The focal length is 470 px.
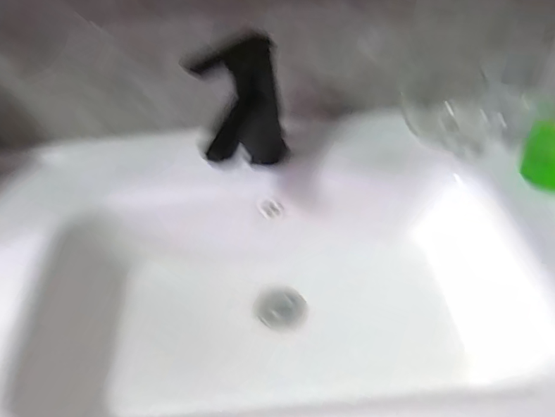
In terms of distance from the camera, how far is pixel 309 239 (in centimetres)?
61.8

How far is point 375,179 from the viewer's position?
0.622m

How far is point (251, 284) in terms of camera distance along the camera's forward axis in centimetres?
60.9

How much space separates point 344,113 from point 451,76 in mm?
149

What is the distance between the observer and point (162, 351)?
575mm

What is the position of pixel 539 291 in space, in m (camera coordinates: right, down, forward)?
(0.282, 0.089, 0.504)

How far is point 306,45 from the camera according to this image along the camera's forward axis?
60.5cm

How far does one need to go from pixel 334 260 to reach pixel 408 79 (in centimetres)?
25.4

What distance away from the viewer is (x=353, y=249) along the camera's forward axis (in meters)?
0.610

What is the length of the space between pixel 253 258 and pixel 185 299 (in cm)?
10.1

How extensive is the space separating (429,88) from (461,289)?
26.5 cm

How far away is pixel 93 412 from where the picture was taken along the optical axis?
0.521 m

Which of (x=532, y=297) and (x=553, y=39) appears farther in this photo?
(x=553, y=39)

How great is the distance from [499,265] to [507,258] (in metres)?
0.012

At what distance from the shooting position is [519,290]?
51.6cm

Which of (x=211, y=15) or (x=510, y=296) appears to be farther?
(x=211, y=15)

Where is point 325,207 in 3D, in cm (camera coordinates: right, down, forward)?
(6.4, -0.1, 62.2)

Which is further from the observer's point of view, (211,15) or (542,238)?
(211,15)

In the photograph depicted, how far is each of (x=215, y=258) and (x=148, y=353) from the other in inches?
5.54

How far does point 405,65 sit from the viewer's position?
0.602m

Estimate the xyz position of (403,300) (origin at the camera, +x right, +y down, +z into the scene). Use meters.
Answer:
(0.154, 0.113, 0.574)
